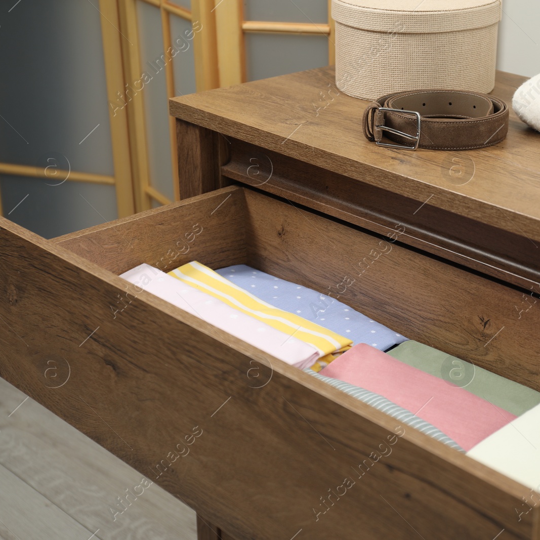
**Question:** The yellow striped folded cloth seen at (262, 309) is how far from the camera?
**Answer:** Approximately 1.220 m.

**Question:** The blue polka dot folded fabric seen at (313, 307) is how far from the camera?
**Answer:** Approximately 1.254 m.

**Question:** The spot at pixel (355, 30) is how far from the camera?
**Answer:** Approximately 1.286 m.

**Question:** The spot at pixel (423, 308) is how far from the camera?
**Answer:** Approximately 1.190 m.

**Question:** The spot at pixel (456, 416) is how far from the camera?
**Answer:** Approximately 1.062 m.

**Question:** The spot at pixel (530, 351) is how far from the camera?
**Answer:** Approximately 1.113 m.

